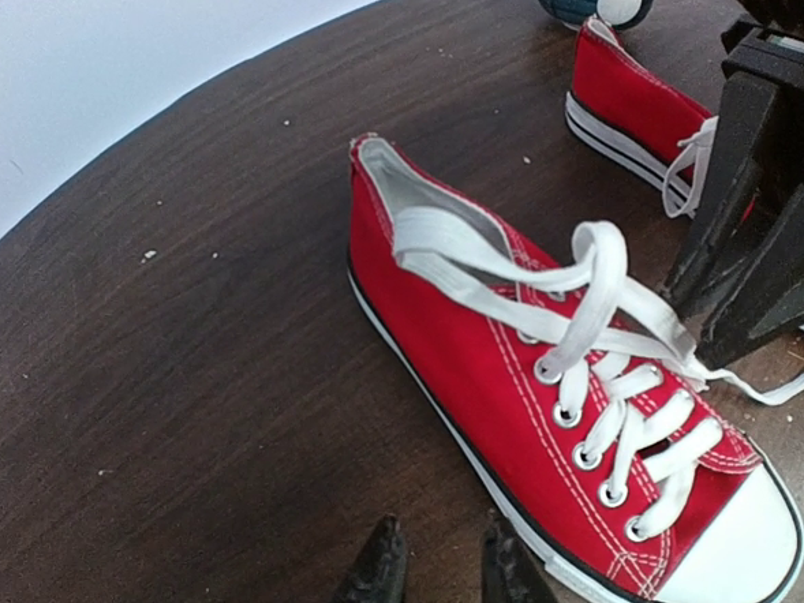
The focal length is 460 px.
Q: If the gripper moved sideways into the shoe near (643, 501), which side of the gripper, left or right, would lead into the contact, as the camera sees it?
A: right
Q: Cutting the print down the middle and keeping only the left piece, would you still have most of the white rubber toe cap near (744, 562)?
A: no
